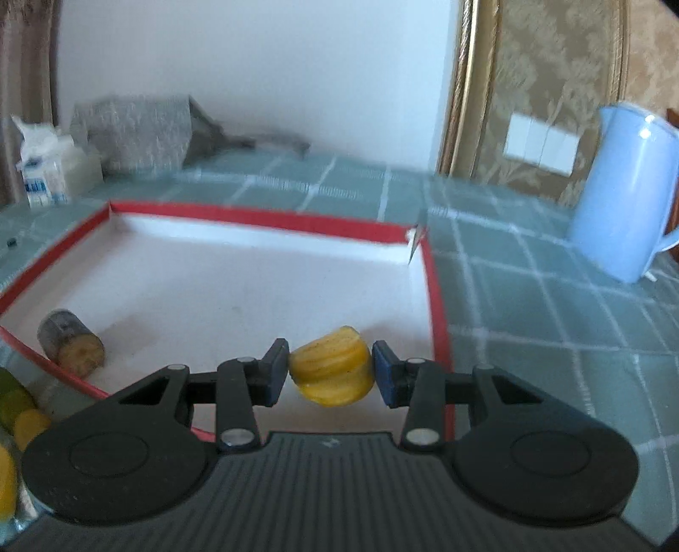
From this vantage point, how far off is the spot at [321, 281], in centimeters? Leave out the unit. 24.2
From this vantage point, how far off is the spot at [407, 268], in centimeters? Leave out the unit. 26.1
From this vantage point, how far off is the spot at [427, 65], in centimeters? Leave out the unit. 54.6
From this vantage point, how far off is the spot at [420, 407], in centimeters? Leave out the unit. 6.8
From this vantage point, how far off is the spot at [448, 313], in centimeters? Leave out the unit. 22.9
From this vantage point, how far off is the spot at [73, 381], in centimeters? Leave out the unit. 11.5
